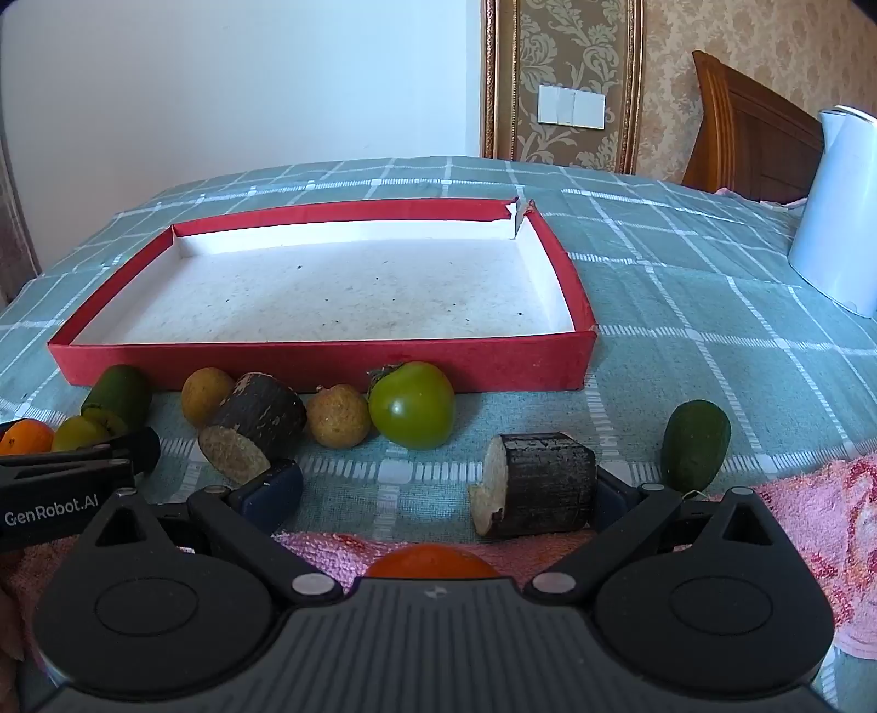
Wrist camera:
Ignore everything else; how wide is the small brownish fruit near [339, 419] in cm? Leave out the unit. 2.5
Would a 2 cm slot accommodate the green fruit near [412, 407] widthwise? No
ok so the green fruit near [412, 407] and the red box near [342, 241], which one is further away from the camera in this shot red box
